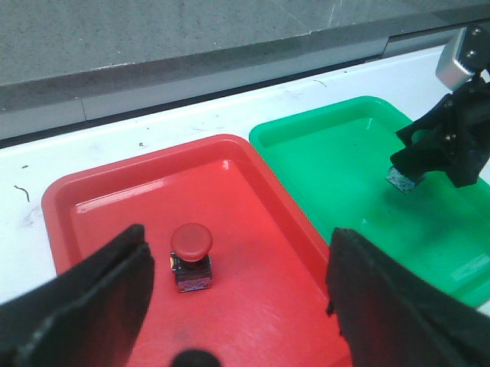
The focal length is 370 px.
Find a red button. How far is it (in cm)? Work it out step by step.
Position in the image: (191, 242)
Endpoints: (178, 255), (206, 227)
Span in pixels = sqrt((206 - 178)**2 + (255 - 227)**2) = 40 px
Real span ~ 3.7 cm
Distance = focal length * real span / span in pixels = 370 * 3.7 / 40 = 34.2 cm
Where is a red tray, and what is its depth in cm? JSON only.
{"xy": [261, 316], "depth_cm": 37.6}
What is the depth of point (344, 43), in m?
0.69
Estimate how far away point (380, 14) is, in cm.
70.4
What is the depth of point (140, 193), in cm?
47.2
